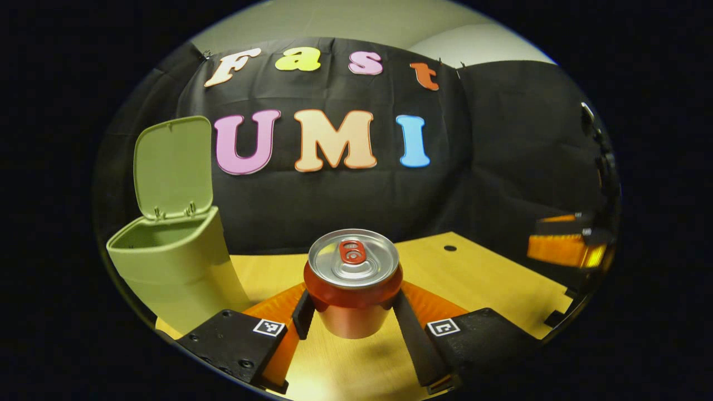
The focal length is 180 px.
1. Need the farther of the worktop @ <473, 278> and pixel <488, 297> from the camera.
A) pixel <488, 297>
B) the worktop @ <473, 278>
B)
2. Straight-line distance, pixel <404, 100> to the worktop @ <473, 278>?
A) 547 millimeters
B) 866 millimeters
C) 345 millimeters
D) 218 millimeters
B)
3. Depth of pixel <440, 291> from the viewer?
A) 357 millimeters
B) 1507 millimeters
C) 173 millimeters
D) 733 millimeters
A)
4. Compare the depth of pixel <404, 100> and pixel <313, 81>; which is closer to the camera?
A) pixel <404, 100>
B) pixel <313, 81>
B)
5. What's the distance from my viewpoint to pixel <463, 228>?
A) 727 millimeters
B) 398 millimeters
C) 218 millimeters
A)
